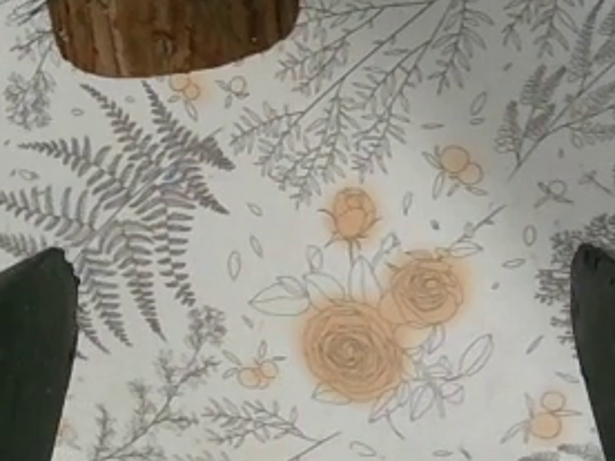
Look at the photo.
1. What depth would a depth sensor at the camera report for the surface at x=1, y=415?
That's 11.8 cm.
2. Camera distance of the surface at x=486, y=87?
Roughly 29.6 cm from the viewpoint.
3. dist the surface at x=326, y=139 to the surface at x=264, y=114?
Roughly 2.6 cm in a straight line.
4. How far does the camera sit from the surface at x=252, y=43?
Maybe 25.2 cm.
5. Is the surface at x=326, y=139 nearer than 20 cm to the camera or not?
no
6. Is the surface at x=25, y=433 in front of the surface at x=237, y=384, as seen from the camera?
yes
7. What's the camera's distance to the surface at x=264, y=114?
That's 32.7 cm.
